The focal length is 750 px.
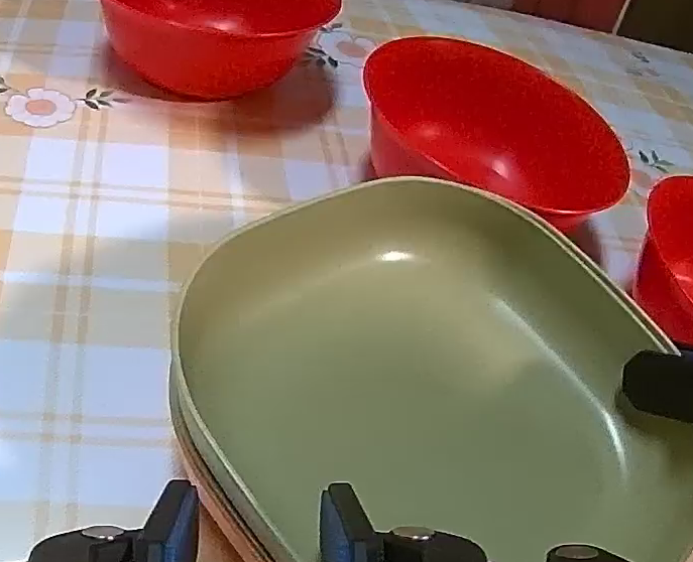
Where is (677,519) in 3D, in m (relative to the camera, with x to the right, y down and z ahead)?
(0.090, 0.061, 0.181)

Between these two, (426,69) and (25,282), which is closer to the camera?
(25,282)

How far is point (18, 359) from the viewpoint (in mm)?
204

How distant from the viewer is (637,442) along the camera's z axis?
7.88 inches

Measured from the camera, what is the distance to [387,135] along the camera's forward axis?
27.0cm

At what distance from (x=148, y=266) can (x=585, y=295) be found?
138mm

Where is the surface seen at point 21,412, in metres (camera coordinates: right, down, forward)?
(-0.088, 0.036, 0.192)

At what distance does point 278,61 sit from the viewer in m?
0.304

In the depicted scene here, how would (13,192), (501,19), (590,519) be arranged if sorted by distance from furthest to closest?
(501,19), (13,192), (590,519)

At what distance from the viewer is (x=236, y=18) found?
0.349 m

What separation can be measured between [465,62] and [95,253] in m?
0.180

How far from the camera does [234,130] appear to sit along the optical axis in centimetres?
30.6

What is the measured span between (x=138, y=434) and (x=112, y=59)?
194mm

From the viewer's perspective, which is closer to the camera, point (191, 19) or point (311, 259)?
point (311, 259)

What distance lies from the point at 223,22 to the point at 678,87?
332 mm

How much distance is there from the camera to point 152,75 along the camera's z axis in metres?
0.302

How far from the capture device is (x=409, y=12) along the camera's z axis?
1.455 feet

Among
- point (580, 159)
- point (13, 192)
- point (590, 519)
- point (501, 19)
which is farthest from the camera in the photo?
point (501, 19)

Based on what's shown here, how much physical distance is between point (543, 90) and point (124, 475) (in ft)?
0.785

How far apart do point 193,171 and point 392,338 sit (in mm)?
117

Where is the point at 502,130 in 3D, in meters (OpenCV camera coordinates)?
(0.071, -0.067, 0.331)

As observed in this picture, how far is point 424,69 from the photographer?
31.8 cm
